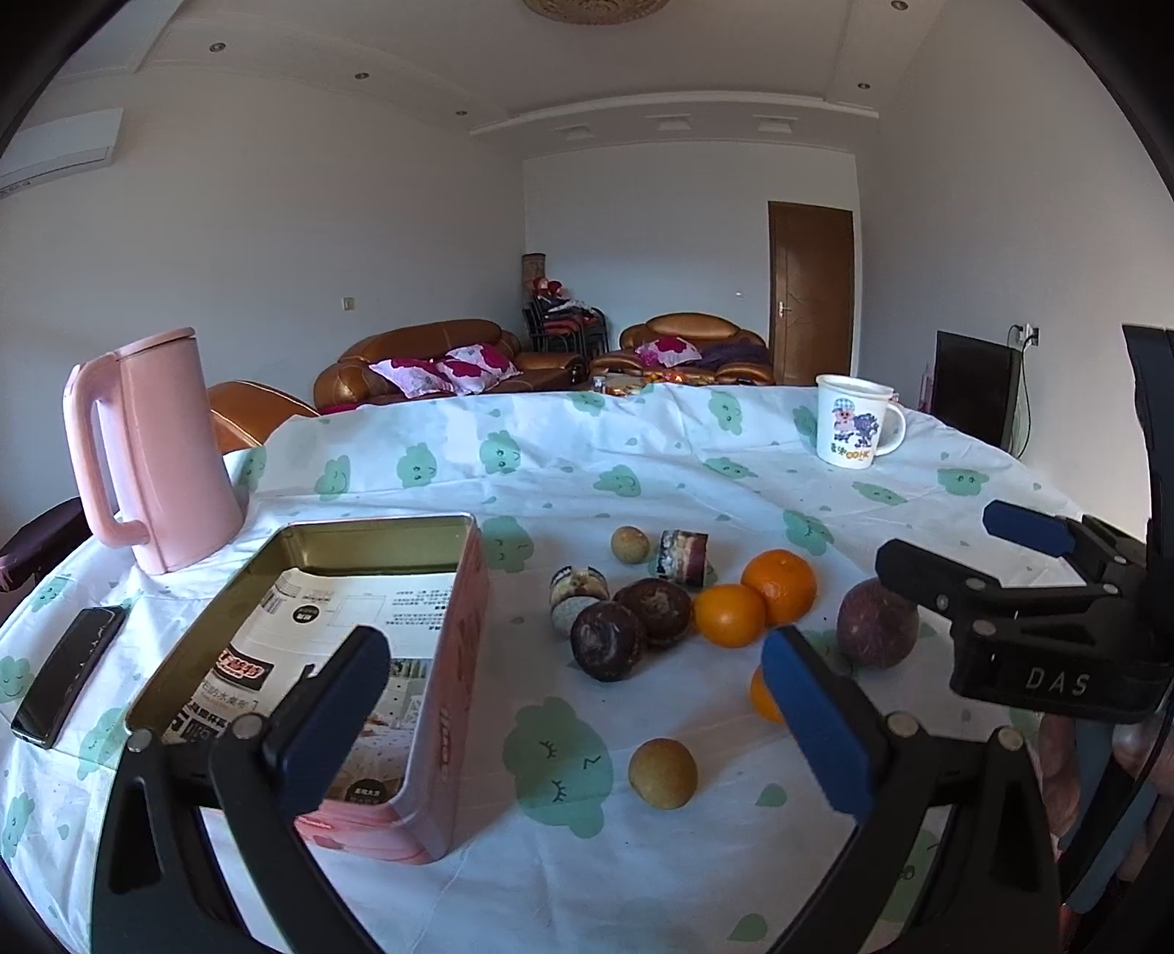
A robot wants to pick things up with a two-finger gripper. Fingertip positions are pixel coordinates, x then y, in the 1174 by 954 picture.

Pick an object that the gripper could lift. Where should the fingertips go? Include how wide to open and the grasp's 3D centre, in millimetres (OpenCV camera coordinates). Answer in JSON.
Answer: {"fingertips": [[545, 594], [646, 680]], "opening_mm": 86, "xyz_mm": [8, 69, 228]}

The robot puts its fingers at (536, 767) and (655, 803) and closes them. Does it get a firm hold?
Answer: No

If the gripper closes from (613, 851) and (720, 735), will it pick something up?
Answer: Yes

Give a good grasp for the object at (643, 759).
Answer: [[600, 771], [721, 791]]

